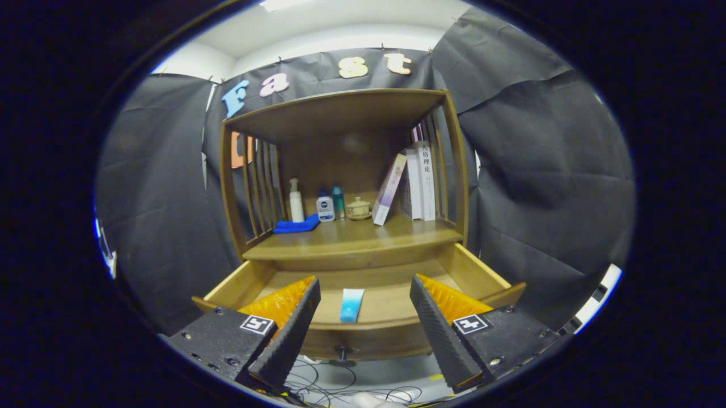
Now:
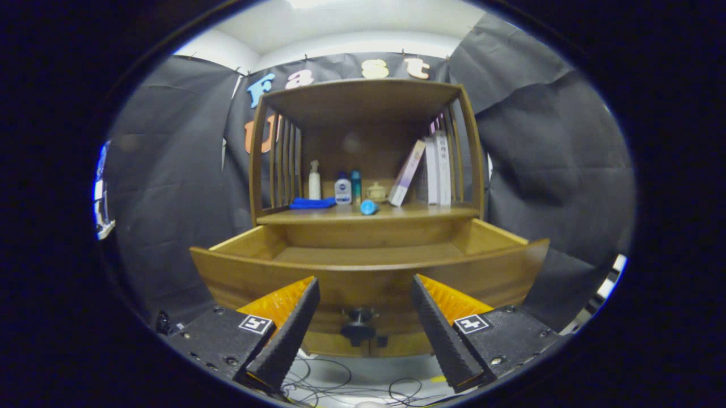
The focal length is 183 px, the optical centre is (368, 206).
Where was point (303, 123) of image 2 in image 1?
[279, 138]
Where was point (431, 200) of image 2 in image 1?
[415, 216]
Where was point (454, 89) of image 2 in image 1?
[438, 96]
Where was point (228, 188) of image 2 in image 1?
[214, 203]
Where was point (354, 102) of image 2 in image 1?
[327, 115]
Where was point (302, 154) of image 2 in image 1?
[280, 170]
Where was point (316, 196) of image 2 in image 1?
[299, 216]
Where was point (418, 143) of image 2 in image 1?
[399, 156]
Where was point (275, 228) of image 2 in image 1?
[262, 261]
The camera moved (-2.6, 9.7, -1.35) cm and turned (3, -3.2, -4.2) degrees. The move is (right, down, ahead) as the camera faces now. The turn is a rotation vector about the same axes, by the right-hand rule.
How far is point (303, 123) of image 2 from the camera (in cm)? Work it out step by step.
Same point in image 1: (279, 138)
Lens distortion: too large to triangulate
Estimated depth ≈ 61.6 cm
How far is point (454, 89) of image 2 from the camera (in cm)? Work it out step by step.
Same point in image 1: (438, 96)
Lens distortion: too large to triangulate
Estimated depth ≈ 35.6 cm
